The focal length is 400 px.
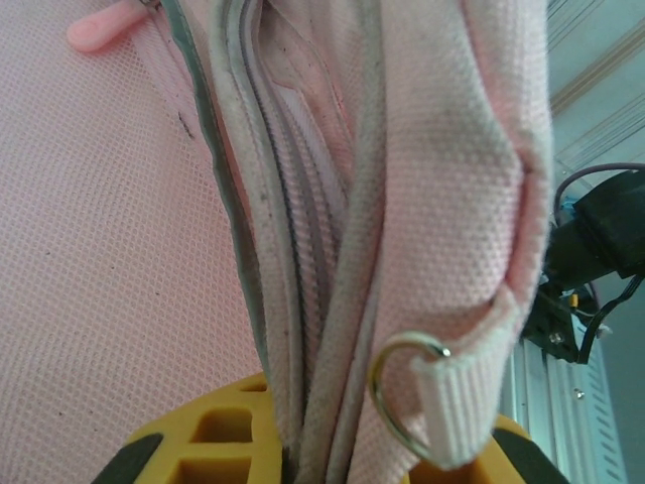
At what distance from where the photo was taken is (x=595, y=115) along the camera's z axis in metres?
0.610

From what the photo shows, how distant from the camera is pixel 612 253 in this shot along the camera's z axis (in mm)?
325

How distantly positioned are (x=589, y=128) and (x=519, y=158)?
0.725 meters

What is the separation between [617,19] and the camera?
52.4cm

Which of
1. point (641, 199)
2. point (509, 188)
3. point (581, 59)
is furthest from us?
point (581, 59)

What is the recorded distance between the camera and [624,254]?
1.041 ft

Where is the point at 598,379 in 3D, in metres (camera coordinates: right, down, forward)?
(0.278, 0.137, 0.389)

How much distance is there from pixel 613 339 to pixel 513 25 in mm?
522

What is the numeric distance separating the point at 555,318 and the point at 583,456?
0.119m

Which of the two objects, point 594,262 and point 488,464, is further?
point 594,262

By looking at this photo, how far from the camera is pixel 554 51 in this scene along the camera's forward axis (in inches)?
22.50

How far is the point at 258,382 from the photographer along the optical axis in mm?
82

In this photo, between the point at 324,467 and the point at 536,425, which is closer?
the point at 324,467

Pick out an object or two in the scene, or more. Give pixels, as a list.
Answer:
- metal ring (375,380)

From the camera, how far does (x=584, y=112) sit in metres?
0.612

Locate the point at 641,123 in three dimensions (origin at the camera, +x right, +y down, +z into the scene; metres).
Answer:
(0.493, -0.181, 0.598)

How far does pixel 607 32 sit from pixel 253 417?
0.697 m

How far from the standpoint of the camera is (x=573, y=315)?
0.421 m
